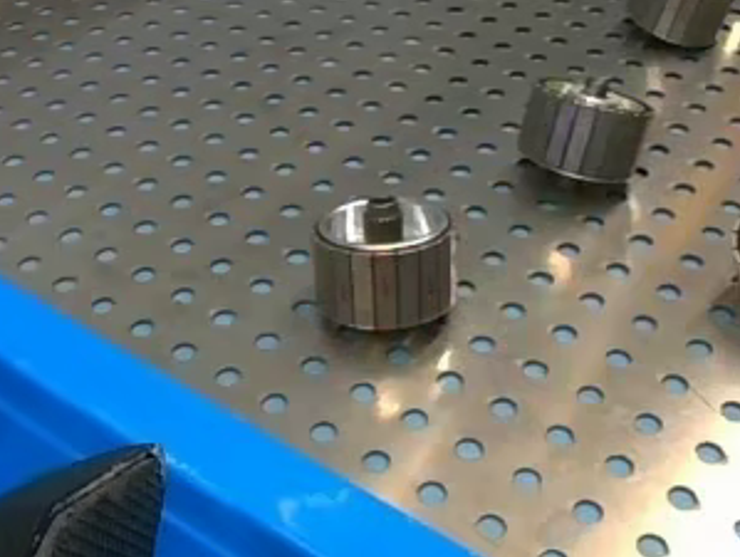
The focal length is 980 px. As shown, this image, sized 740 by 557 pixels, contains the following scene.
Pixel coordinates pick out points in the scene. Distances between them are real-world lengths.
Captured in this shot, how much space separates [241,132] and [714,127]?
0.165m

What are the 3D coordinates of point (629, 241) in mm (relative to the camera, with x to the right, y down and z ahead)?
(78, -11, 296)

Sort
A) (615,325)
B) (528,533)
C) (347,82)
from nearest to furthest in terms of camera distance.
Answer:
(528,533) < (615,325) < (347,82)

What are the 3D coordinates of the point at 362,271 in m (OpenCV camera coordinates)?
(-0.002, -0.002, 0.255)

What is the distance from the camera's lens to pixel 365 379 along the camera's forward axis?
251 millimetres

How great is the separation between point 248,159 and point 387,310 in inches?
3.86

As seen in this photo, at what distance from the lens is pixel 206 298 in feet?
0.907

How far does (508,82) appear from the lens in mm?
368

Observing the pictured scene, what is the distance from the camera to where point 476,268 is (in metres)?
0.285

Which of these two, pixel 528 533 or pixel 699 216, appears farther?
pixel 699 216

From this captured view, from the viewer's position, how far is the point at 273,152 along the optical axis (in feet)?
1.100

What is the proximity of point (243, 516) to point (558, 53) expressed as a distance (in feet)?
0.959

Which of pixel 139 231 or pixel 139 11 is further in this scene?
pixel 139 11

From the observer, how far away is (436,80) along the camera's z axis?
371 mm

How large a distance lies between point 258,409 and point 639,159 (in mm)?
162

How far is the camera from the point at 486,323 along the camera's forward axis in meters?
0.267

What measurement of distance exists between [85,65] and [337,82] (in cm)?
9.9

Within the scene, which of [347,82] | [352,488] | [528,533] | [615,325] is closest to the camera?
[352,488]

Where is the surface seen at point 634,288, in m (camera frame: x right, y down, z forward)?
(0.075, 0.003, 0.278)

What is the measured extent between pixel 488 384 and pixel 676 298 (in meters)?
0.066

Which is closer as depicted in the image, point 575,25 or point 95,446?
point 95,446

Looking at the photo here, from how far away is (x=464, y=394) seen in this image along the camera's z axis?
0.247m

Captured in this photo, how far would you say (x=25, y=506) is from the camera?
0.084m
